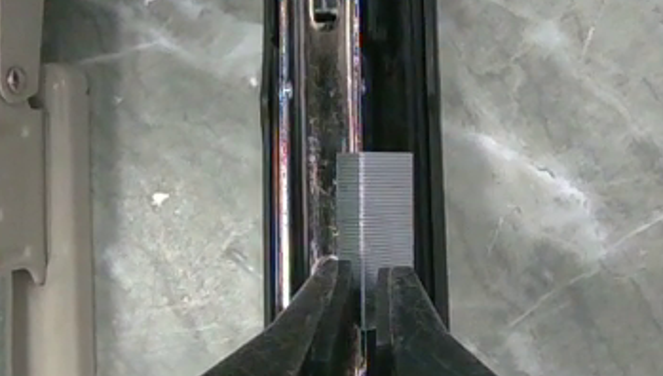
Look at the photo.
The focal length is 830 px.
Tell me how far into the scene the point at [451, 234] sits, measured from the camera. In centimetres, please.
18.1 centimetres
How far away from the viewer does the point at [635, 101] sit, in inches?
6.7 inches
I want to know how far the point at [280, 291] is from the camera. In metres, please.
0.172 metres
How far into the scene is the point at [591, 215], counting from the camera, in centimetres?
17.4 centimetres
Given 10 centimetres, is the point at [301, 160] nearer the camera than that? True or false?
false
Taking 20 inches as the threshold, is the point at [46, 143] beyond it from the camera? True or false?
false
